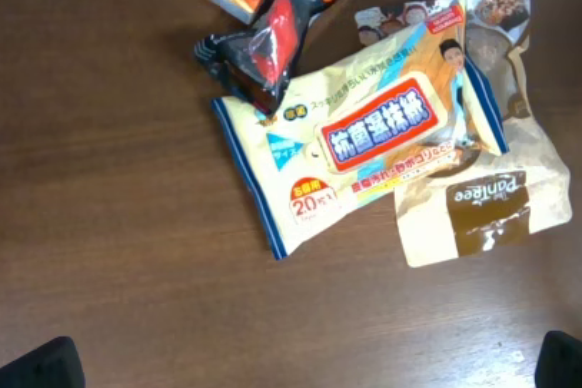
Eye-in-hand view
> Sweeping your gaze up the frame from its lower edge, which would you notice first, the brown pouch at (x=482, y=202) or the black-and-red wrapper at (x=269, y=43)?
the brown pouch
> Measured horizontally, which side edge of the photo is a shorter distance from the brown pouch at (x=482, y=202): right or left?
right
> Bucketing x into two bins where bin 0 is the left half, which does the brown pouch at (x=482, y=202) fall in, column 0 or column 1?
column 1
